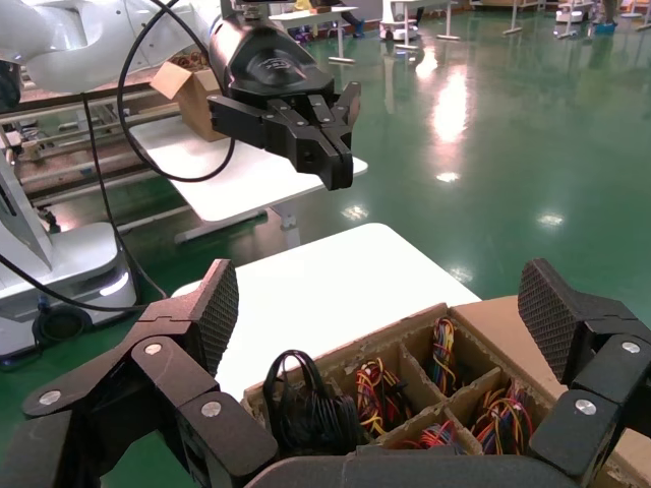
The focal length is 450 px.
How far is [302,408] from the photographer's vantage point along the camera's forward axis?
1.378 feet

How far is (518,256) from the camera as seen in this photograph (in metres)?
1.958

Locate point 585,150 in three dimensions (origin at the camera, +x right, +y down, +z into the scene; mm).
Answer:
(1694, -607, 2797)

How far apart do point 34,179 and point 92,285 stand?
2.203ft

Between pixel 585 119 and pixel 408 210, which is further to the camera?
pixel 585 119

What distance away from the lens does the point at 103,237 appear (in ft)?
6.154

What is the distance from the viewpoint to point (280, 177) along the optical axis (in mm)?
1452

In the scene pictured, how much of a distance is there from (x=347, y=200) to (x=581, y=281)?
1241 mm

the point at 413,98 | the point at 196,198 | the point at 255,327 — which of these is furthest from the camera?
the point at 413,98

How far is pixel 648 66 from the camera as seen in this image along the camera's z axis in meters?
4.180

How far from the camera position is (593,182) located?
244.5 centimetres

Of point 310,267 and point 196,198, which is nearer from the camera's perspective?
point 310,267

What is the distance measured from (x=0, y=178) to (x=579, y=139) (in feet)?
10.471

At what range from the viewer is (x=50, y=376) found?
164.8 cm

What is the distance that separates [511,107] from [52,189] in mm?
3241

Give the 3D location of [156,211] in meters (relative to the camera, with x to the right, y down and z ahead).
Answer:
(-0.912, -0.172, 2.444)

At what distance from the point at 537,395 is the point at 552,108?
12.061 ft

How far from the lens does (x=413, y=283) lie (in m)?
0.938

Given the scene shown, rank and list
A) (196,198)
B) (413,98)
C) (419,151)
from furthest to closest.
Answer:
(413,98)
(419,151)
(196,198)

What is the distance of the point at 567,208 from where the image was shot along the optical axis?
224.2cm

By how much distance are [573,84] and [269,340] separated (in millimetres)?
4160

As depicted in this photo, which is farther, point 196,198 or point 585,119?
point 585,119

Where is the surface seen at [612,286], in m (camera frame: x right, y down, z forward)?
(1.173, 0.172, 1.739)
